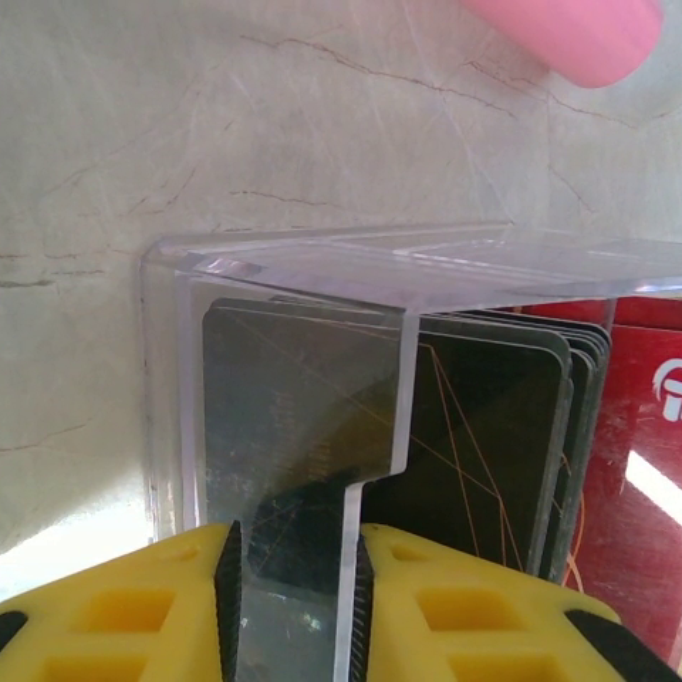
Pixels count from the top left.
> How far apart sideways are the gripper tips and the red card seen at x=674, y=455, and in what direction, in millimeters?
For the red card seen at x=674, y=455: 63mm to the right.
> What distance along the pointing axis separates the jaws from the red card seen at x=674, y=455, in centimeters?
0.6cm from the fingertips.
